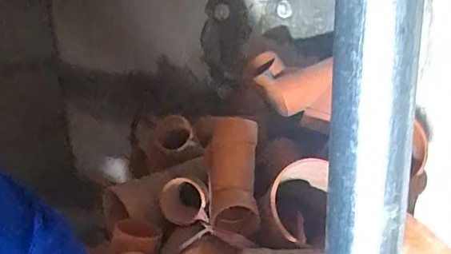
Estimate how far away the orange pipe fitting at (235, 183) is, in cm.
66.1
